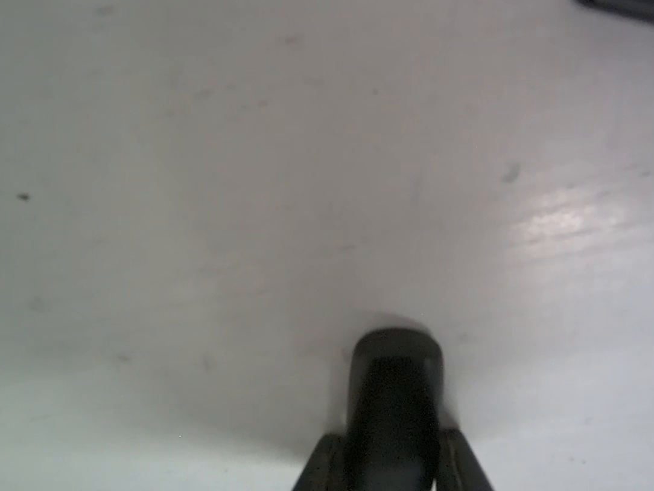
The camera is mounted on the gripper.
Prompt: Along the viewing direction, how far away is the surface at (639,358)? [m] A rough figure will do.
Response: Somewhere near 0.07m.

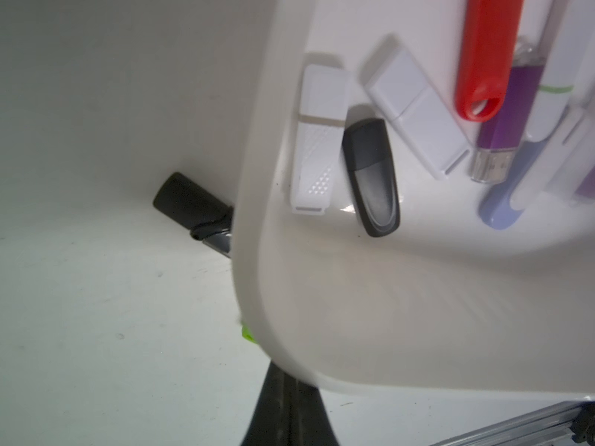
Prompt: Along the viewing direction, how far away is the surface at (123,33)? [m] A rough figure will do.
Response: Somewhere near 0.08m.

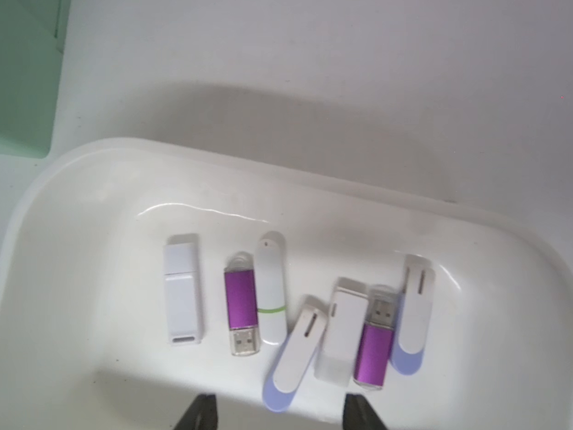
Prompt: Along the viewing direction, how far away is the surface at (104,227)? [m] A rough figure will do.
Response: Somewhere near 0.18m.

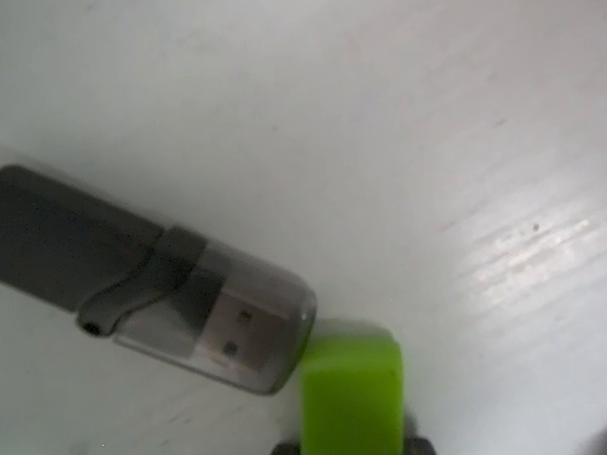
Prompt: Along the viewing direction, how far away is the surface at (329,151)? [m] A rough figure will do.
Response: Somewhere near 0.08m.

